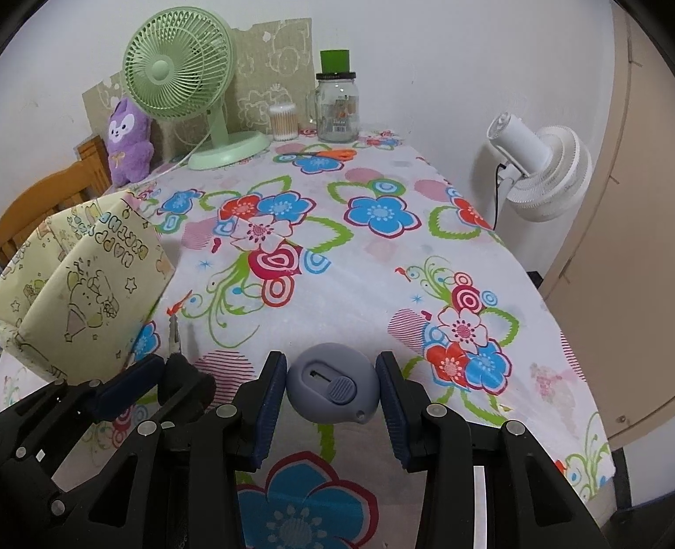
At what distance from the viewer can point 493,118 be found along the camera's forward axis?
0.572 meters

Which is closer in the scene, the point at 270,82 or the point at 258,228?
the point at 258,228

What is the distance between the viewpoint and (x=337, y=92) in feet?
1.325

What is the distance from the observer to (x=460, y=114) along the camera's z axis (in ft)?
1.871

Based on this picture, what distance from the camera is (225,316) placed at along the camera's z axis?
0.642 ft

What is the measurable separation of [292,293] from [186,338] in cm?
9.3

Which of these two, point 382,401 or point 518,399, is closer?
point 382,401

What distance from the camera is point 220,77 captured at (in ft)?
1.003

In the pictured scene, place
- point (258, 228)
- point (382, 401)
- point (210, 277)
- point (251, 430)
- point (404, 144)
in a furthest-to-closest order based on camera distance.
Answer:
point (404, 144) > point (258, 228) > point (210, 277) > point (382, 401) > point (251, 430)

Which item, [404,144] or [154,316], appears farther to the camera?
[404,144]

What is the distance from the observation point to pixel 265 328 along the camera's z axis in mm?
187

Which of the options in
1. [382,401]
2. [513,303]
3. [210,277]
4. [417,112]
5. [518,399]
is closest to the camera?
[382,401]

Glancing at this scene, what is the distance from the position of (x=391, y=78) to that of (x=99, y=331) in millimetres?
687

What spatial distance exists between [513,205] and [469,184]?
197mm

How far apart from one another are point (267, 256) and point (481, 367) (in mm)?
200

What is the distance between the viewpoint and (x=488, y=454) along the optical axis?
0.059 meters

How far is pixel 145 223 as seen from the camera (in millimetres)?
185

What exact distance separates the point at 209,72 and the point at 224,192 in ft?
0.658

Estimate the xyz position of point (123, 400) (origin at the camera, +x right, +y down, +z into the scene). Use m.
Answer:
(-0.110, 0.062, 0.095)

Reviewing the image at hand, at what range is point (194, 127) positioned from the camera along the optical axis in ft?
1.680

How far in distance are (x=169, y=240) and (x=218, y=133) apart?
29.3 cm

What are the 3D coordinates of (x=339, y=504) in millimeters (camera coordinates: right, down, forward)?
(2, 119, 104)

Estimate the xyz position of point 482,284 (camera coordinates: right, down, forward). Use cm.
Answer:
(12.6, 0.7, 21.1)
